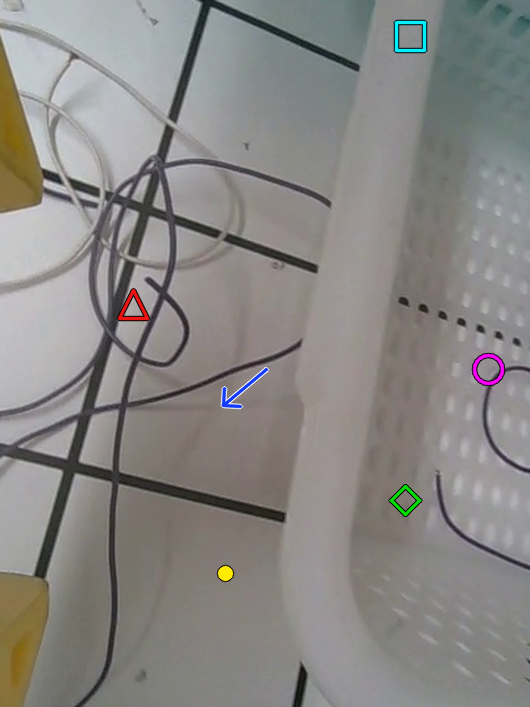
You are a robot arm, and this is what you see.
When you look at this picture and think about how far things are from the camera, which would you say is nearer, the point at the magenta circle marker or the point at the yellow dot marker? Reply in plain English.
Going with the point at the yellow dot marker.

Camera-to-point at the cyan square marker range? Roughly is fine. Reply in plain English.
It's roughly 141 mm from the lens.

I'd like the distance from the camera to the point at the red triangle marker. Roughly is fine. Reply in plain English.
About 213 mm from the camera.

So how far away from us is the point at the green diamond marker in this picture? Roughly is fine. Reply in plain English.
Roughly 229 mm.

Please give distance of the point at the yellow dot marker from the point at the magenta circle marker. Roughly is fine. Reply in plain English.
Just about 140 mm.

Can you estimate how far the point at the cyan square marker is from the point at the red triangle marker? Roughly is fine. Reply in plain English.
~123 mm

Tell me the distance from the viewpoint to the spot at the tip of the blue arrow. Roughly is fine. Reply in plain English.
Around 217 mm.

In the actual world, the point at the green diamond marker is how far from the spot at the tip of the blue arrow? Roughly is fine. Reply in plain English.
They're about 82 mm apart.

